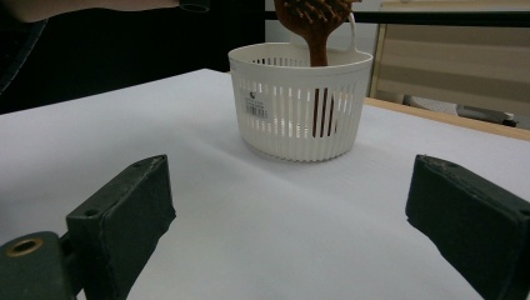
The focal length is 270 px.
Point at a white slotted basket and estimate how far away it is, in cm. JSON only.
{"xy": [299, 100], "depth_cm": 25.3}
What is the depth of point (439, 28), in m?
1.162
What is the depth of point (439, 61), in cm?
121.8
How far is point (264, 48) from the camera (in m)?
0.359
